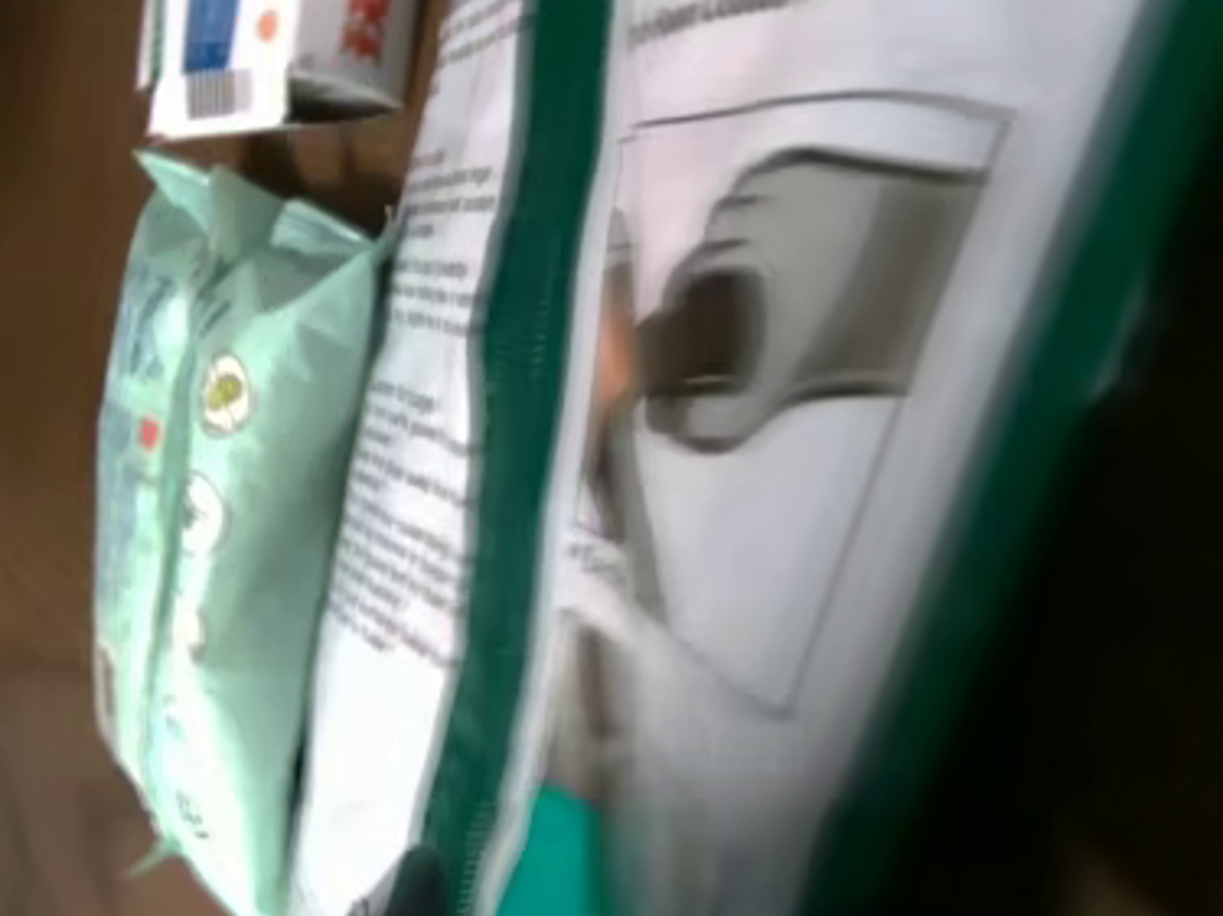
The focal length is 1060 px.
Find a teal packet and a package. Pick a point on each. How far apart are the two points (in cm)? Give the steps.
Teal packet: pixel (249, 285), depth ~ 17.1 cm
Package: pixel (278, 40), depth ~ 16.7 cm
Gap in the image plane ~ 3.9 cm
Depth gap = 17.1 - 16.7 = 0.4 cm
Total distance = sqrt(gap in the image plane**2 + depth gap**2) = sqrt(3.9**2 + 0.4**2) = 3.9 cm
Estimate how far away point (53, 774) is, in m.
0.281
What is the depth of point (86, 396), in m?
0.269
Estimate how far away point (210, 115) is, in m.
0.180
